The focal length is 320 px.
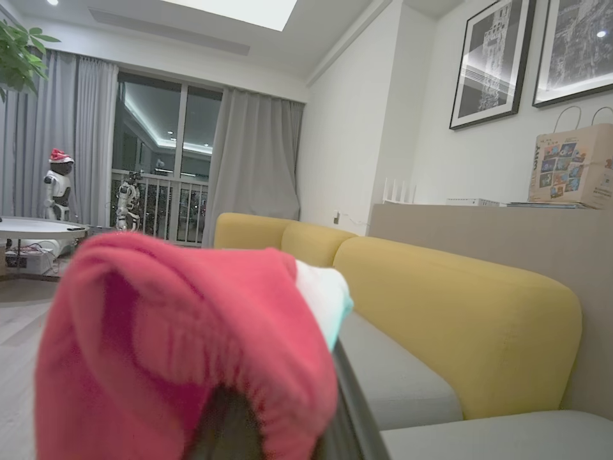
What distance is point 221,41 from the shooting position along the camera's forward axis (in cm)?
346.3

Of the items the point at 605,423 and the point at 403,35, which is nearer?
the point at 605,423

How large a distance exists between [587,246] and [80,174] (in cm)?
391.3

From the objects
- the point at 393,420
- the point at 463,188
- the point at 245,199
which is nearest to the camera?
the point at 393,420

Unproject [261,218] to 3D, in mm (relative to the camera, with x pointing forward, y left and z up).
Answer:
(3077, 434, 108)

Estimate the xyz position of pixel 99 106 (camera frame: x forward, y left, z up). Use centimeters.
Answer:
(324.2, 218.6, 130.9)

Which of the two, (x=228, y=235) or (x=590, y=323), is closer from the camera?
(x=590, y=323)

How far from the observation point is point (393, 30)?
2.280 meters

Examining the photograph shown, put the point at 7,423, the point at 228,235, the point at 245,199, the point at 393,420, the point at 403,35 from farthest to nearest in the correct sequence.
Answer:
1. the point at 245,199
2. the point at 228,235
3. the point at 403,35
4. the point at 7,423
5. the point at 393,420

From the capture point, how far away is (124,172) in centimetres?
358.9

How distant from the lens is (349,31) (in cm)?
285.9

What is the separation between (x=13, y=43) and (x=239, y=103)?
2125mm

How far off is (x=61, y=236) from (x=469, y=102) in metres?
2.591

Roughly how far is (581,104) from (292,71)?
3.104m

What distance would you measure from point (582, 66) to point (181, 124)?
12.071 feet

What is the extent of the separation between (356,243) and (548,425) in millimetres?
1117

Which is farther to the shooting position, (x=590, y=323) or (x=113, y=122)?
(x=113, y=122)

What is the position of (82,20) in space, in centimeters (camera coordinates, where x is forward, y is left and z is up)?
(307.9, 229.4, 215.2)

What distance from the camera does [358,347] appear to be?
41.15 inches

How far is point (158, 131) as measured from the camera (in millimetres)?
3772

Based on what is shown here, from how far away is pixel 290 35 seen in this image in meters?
3.176

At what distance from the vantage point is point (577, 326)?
2.848 feet

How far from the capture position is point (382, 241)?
1.635m
